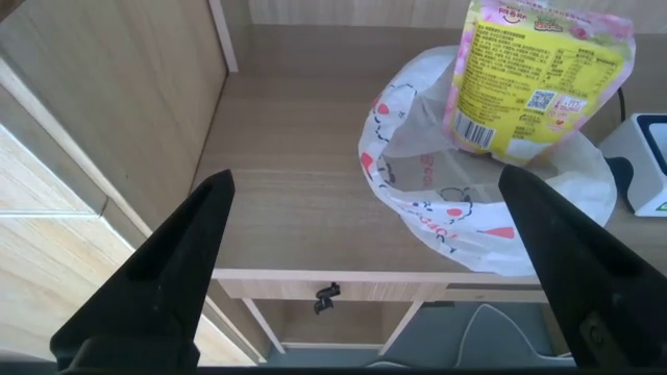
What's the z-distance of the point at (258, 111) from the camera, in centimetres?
I'd say 49.6 cm.

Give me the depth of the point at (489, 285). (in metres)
Estimated at 0.434 m.

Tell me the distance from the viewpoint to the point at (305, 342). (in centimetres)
Roughly 86.4 cm.

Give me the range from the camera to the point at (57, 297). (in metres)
Roughly 0.430 m.

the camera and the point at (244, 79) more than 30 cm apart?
Yep

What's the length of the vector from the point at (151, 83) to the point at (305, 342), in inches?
Around 28.6 in.

